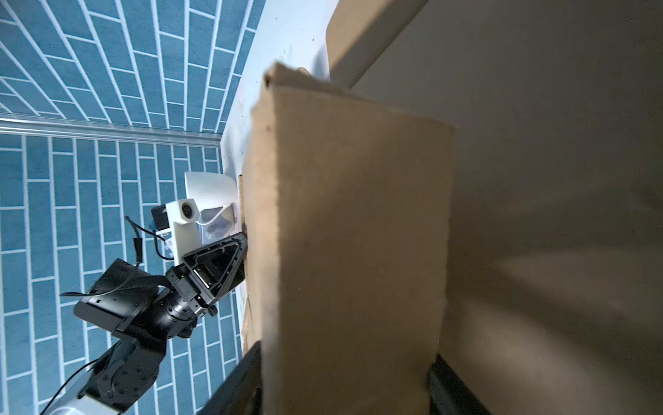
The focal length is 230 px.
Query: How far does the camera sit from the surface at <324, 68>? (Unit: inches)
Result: 8.4 in
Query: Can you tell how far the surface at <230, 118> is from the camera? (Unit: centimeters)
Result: 57.2 cm
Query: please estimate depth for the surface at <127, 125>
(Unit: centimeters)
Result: 63.3 cm
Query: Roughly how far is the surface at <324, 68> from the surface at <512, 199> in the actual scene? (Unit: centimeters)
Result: 18.6 cm
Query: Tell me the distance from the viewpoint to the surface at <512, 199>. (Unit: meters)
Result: 0.099 m
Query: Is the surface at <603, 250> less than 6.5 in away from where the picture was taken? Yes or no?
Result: yes
